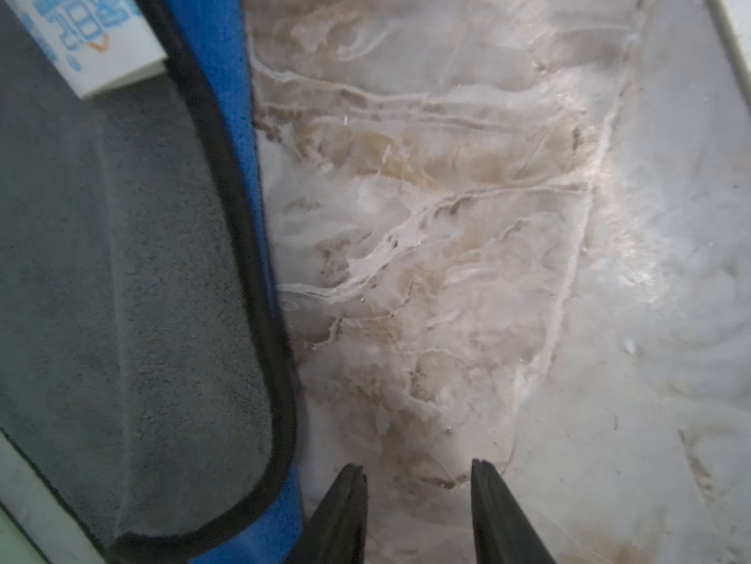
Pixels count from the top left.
> If you cut the photo in half but wanted to keep the part of the blue cloth at pixel (208, 20), which half would you throw away, left or right?
right
> Of the two upright gridlines in a rule-of-thirds overlay, which one, left or right, is more distant from the blue cloth at pixel (208, 20)?
right
